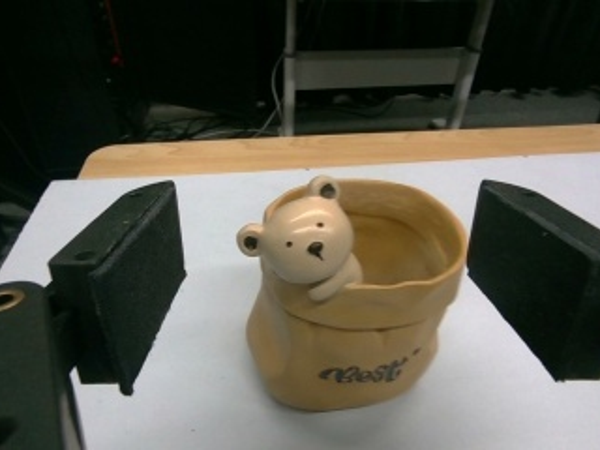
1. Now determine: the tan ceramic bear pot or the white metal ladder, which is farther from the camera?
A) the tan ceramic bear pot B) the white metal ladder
B
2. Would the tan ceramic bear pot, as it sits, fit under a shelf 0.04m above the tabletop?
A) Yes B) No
B
